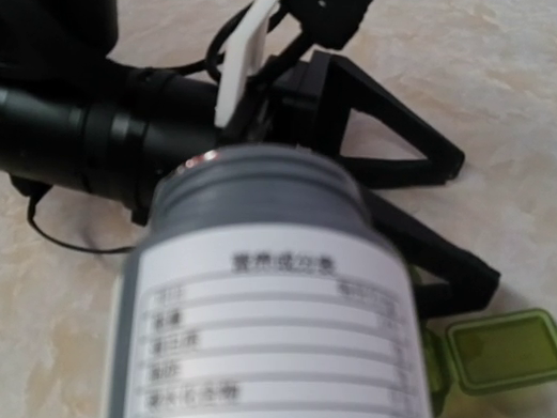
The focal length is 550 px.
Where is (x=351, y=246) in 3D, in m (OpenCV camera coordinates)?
(0.010, 0.005, 0.076)

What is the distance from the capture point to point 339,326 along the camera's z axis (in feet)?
0.221

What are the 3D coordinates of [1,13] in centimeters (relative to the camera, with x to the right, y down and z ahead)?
(-8.8, -6.3, 15.7)

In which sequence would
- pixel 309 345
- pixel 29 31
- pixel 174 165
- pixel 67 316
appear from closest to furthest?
pixel 309 345 < pixel 29 31 < pixel 174 165 < pixel 67 316

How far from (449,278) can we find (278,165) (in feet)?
0.349

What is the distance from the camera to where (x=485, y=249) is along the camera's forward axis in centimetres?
23.3

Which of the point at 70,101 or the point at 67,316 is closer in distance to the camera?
the point at 70,101

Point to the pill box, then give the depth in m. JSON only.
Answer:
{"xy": [505, 352], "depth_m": 0.176}

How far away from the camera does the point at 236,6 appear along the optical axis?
19.71 inches

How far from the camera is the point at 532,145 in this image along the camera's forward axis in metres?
0.277

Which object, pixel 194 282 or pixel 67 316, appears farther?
pixel 67 316

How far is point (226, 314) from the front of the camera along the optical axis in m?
0.066

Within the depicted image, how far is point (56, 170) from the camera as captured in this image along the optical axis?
208 millimetres

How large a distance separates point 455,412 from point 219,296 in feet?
0.485

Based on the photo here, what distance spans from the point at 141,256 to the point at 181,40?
0.427m

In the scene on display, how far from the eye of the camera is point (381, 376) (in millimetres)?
67

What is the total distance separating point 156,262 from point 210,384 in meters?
0.020

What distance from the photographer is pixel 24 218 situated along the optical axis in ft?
1.048
